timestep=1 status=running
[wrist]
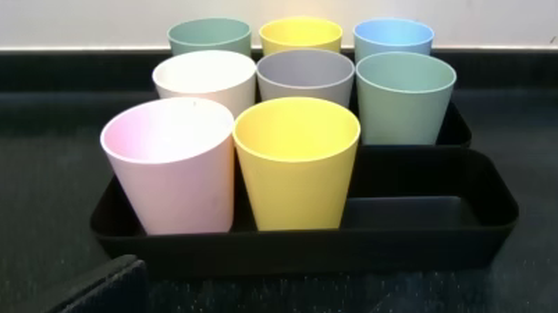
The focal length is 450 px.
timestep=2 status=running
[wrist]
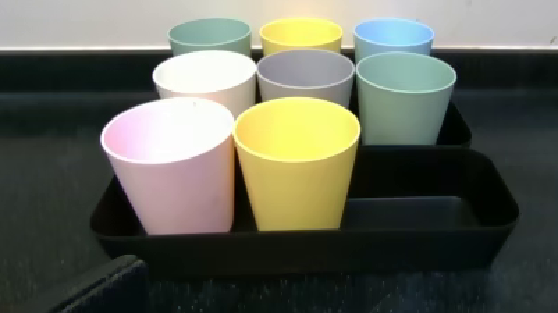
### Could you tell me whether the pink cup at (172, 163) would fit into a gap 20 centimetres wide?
Yep

